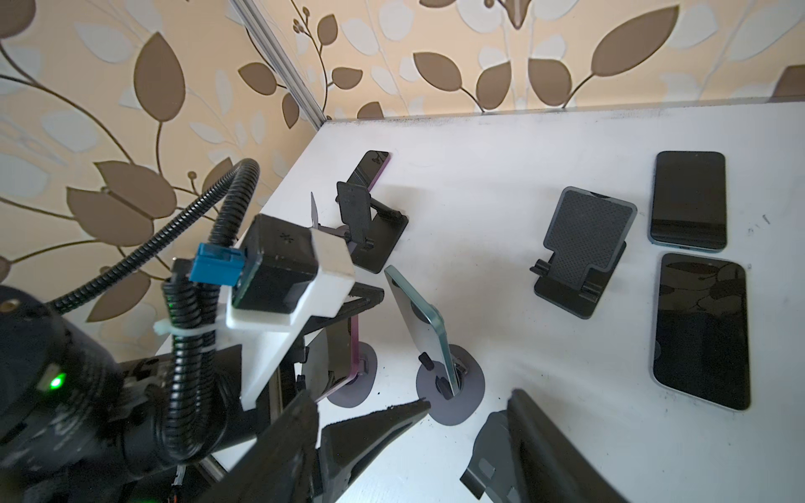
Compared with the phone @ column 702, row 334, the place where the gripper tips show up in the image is lower.
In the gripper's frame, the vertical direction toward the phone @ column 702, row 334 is down.
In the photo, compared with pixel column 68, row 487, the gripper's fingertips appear higher.
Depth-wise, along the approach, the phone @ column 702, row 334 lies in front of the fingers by 16.2 centimetres.
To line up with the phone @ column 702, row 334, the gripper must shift right.
